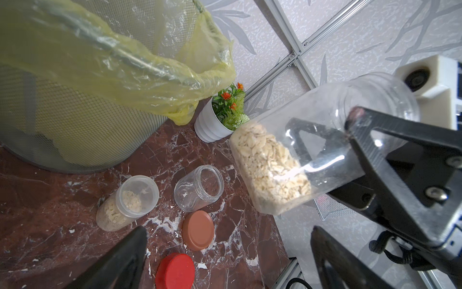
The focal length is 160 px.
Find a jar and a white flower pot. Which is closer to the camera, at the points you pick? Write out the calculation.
Jar: at (294, 154), depth ≈ 10.3 cm
White flower pot: at (210, 130), depth ≈ 51.5 cm
Depths: 10.3 < 51.5
Answer: jar
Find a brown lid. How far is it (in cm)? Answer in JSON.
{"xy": [198, 224], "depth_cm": 39.7}
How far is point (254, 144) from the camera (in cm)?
10.4
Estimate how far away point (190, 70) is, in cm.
15.4
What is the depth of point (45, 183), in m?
0.25
